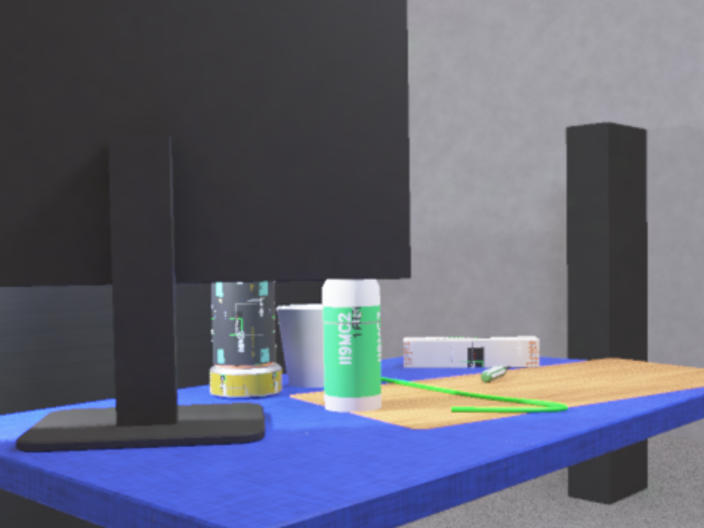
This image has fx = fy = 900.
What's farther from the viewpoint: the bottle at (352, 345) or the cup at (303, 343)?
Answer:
The cup
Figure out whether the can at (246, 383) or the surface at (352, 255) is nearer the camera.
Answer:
The surface at (352, 255)
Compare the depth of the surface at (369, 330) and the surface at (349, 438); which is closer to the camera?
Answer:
The surface at (349, 438)
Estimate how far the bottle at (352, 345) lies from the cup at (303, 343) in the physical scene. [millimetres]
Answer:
About 184 millimetres
